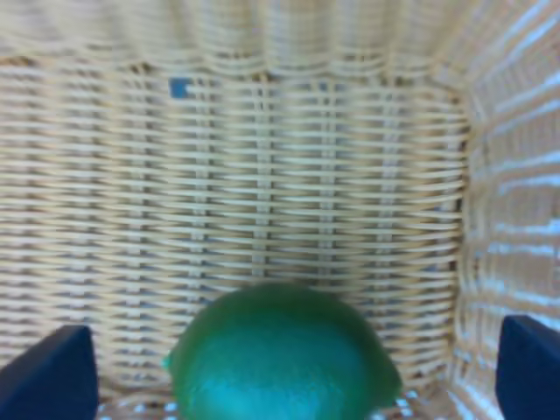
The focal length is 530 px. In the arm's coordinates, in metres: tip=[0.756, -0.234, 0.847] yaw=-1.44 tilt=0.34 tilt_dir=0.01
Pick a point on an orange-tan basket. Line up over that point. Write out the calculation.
Orange-tan basket: at (359, 150)
Spot straight below the gripper: (279, 269)
Gap right in the image ≈ 0.035 m
Gap up in the image ≈ 0.051 m
Image right, in the arm's axes = (cos(yaw), sin(yaw)) = (cos(-1.44), sin(-1.44)) = (0.130, -0.991)
Image up, in the arm's axes = (-sin(yaw), cos(yaw)) = (0.991, 0.130)
Move = gap right × image right + gap up × image up = 0.035 × (0.130, -0.991) + 0.051 × (0.991, 0.130) = (0.055, -0.028) m
Target = tip + move = (0.756, -0.234) + (0.055, -0.028) = (0.811, -0.262) m
Distance to move = √(0.055² + (-0.028)²) = 0.062 m
Lined up already (within 0.02 m)? 0.062 ≥ 0.02, so no
